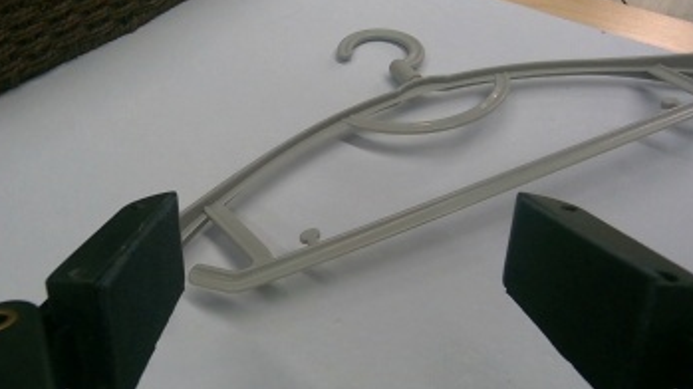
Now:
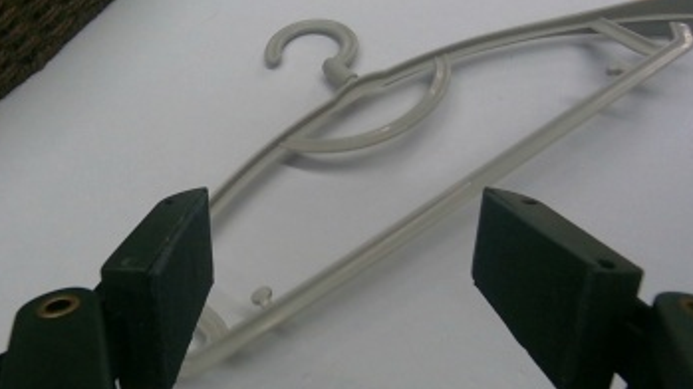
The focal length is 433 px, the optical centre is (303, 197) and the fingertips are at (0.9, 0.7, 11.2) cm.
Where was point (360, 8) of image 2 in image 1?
[430, 27]
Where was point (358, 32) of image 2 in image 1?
[426, 45]
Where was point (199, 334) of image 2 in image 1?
[246, 259]
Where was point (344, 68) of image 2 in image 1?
[410, 69]
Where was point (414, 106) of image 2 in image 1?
[470, 107]
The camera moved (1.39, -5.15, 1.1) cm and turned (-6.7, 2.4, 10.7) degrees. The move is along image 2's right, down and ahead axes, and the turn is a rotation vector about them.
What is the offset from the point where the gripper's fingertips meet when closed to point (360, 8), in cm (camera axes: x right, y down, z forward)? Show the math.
Match in image 1: (430, 27)
Lens distortion: small
With the camera's turn undone = (430, 27) rotated by (6.7, -2.4, -10.7) degrees = (377, -53)
Parallax in y = -53 - 8 = -61 px
Pixels from centre = -53 - 197 = -250 px
Depth = (focal length * move down - pixels from centre * move ahead) / parallax = (433 * (-5.15) - (-250) * 1.1) / (-61) = (-2229.95 - (-275)) / (-61) = -1954.95 / (-61) = 32.0 cm
Right of the camera = (x - centre x) * depth / focal length = (360 - 303) * 32.0 / 433 = 4.2 cm
Down from the camera = (y - centre y) * depth / focal length = (8 - 197) * 32.0 / 433 = -14.0 cm
From the fingertips = (right, down, depth) - fingertips = (4.2, -14.0, 32.0) - (0.9, 0.7, 11.2) = (3.3, -14.7, 20.8) cm
Between the fingers? no
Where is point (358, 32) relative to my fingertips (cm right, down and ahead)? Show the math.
Match in image 1: (426, 45)
Lens distortion: small
With the camera's turn undone = (426, 45) rotated by (6.7, -2.4, -10.7) degrees = (376, -32)
Parallax in y = -32 - 32 = -64 px
Pixels from centre = -32 - 197 = -229 px
Depth = (focal length * move down - pixels from centre * move ahead) / parallax = (433 * (-5.15) - (-229) * 1.1) / (-64) = (-2229.95 - (-251.9)) / (-64) = -1978.05 / (-64) = 30.9 cm
Right of the camera = (x - centre x) * depth / focal length = (358 - 303) * 30.9 / 433 = 3.9 cm
Down from the camera = (y - centre y) * depth / focal length = (32 - 197) * 30.9 / 433 = -11.8 cm
From the fingertips = (right, down, depth) - fingertips = (3.9, -11.8, 30.9) - (0.9, 0.7, 11.2) = (3.0, -12.5, 19.7) cm
Between the fingers? no
